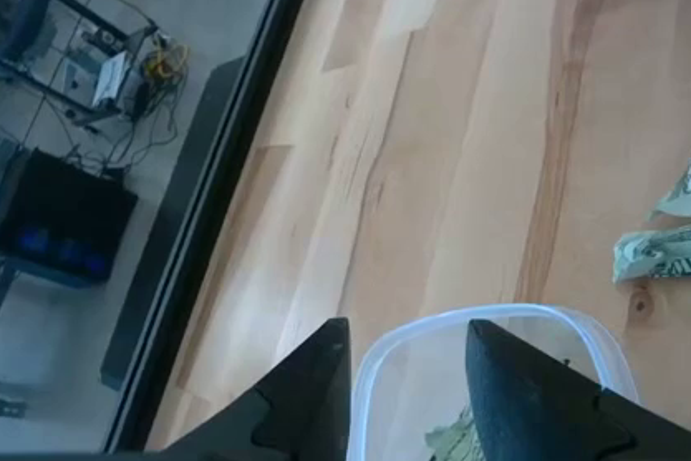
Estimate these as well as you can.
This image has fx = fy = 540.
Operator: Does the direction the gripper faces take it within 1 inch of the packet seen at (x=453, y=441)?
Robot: No.
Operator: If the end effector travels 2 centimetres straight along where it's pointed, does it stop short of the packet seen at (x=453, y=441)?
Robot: Yes.
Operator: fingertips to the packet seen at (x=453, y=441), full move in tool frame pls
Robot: Right by 1.8 centimetres, down by 5.5 centimetres, forward by 3.7 centimetres.
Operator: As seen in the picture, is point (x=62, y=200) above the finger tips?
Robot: Yes.
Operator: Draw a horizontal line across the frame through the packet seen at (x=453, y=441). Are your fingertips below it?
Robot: No.
